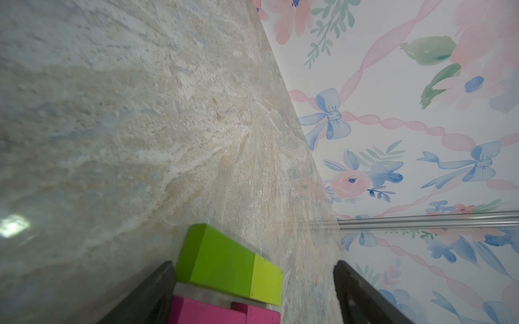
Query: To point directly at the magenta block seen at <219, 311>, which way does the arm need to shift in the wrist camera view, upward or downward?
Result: Down
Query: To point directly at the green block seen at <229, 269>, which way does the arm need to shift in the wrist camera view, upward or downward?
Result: Down
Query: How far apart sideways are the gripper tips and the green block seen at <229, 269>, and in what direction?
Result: 0.017 metres left
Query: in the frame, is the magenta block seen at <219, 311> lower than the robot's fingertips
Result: Yes
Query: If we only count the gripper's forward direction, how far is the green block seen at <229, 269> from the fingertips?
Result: 0.014 metres
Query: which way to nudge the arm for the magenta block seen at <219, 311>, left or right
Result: Left
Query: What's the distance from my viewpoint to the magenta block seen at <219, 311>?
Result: 0.105 metres
